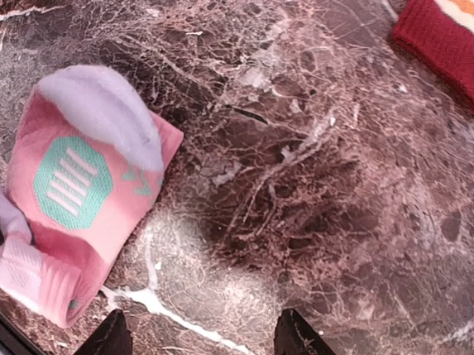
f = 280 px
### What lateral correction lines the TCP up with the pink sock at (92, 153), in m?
left: 0.054m

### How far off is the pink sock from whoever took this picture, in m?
~0.131m

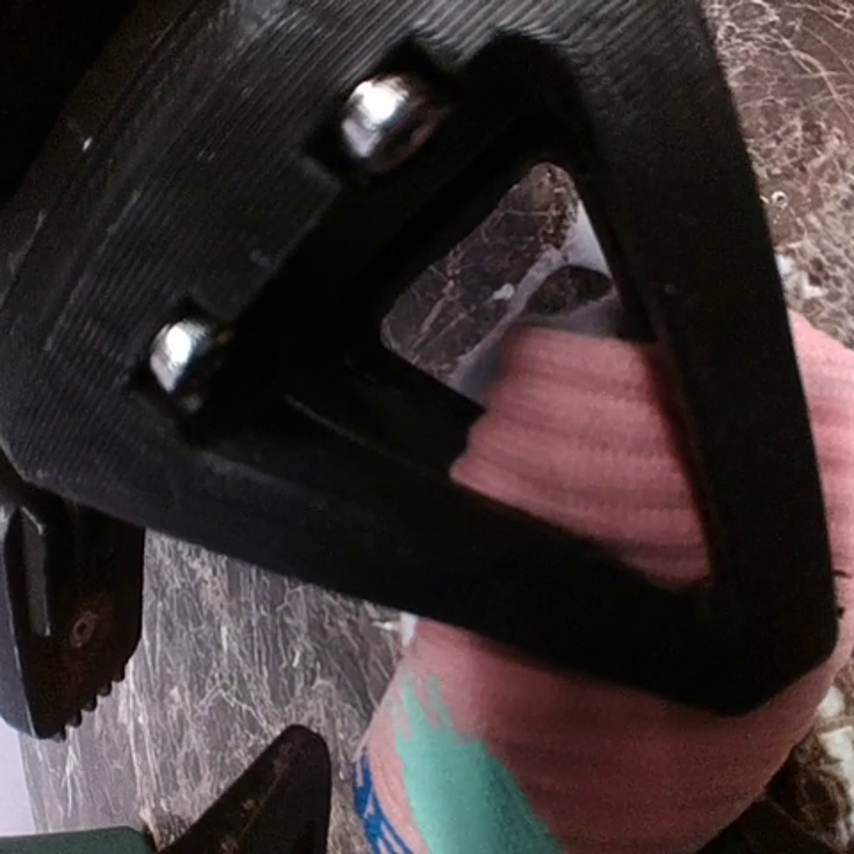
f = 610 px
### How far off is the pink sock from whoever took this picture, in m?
~0.060m

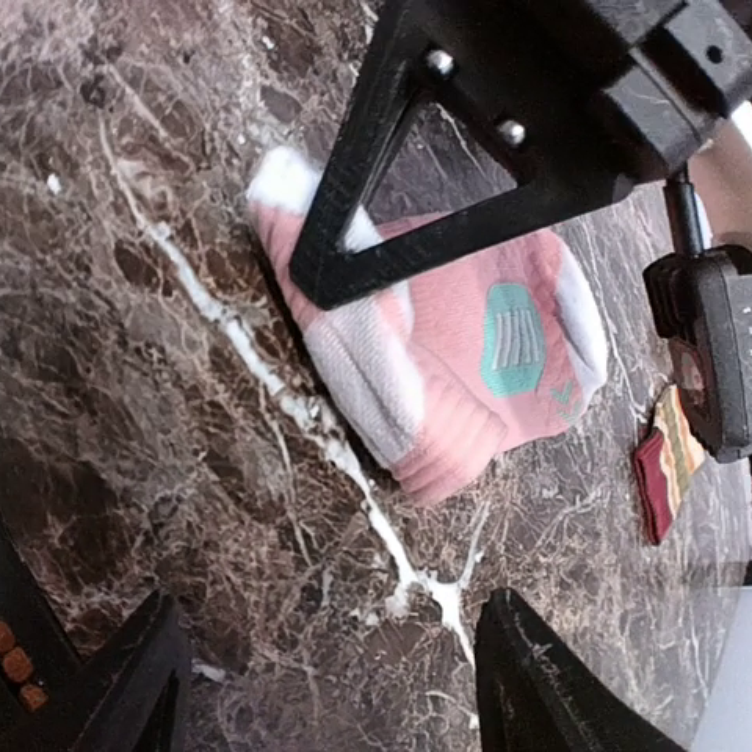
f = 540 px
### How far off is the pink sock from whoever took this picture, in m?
~0.190m

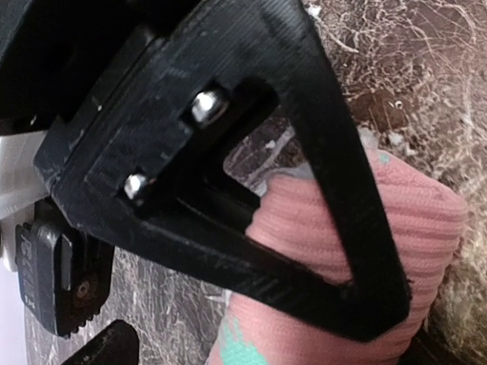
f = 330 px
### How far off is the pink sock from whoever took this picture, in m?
~0.070m

